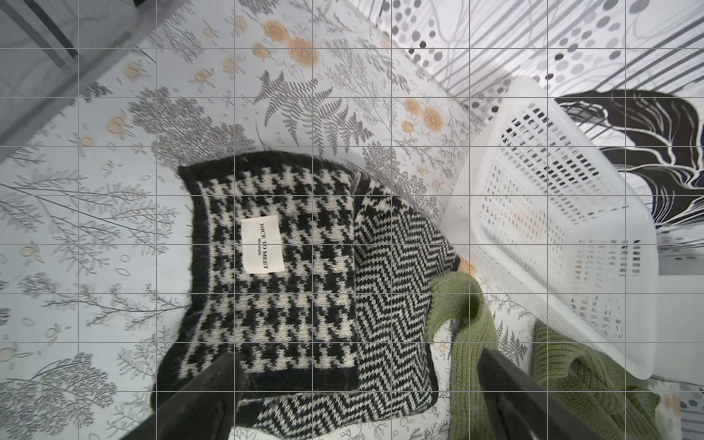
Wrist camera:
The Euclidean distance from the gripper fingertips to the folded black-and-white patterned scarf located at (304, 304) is 133 mm.
